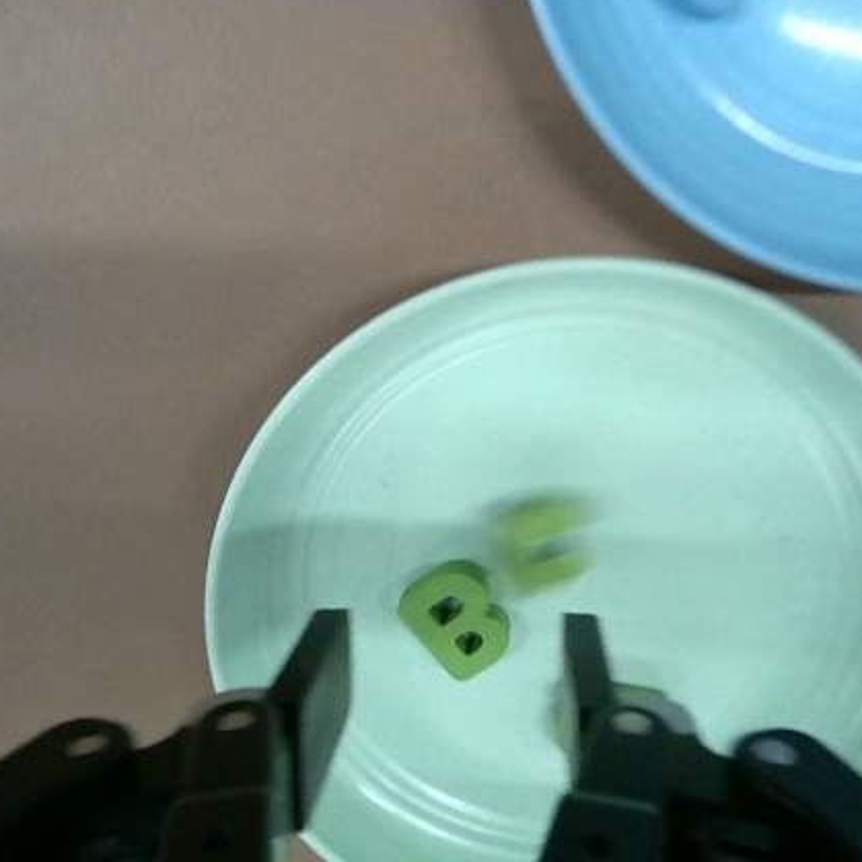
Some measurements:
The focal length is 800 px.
Which way is the green plate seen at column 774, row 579, left or right of the gripper jaws?
Answer:
Right
Estimate how much forward motion is left before the fingertips come level with the green plate.
Answer:
6.2 cm
